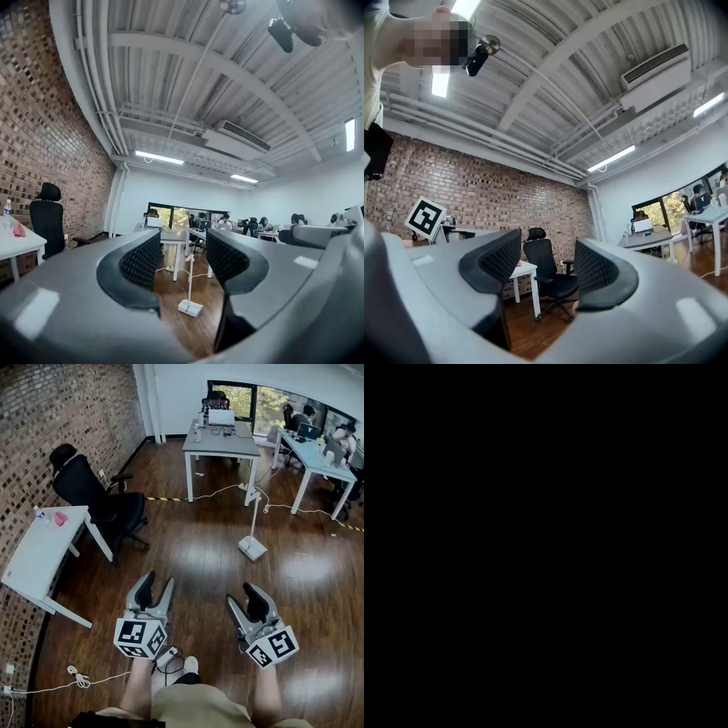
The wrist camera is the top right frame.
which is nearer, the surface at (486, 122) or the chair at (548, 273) The chair at (548, 273).
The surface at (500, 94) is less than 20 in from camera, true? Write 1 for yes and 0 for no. 0
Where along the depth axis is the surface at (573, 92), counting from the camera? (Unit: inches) 49.8 in.
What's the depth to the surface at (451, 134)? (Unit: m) 1.344 m.
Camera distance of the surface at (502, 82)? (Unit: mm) 1034 mm.
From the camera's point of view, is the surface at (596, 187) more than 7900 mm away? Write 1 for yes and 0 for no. 0
